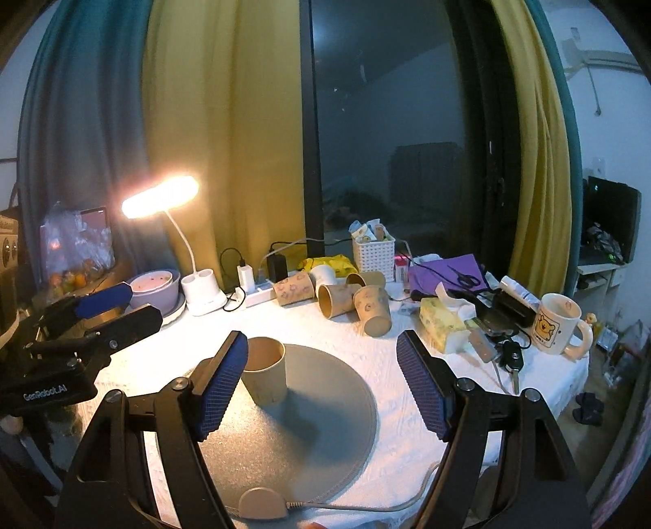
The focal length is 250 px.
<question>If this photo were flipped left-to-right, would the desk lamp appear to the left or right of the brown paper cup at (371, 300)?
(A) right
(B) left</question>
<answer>(A) right</answer>
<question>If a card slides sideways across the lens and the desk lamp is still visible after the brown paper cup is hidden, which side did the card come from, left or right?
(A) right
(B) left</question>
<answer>(A) right</answer>
